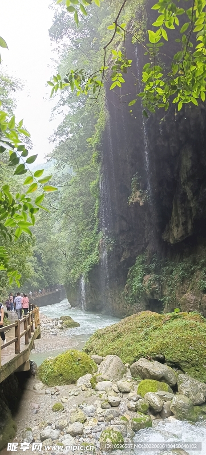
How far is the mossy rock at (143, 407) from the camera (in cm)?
485.5
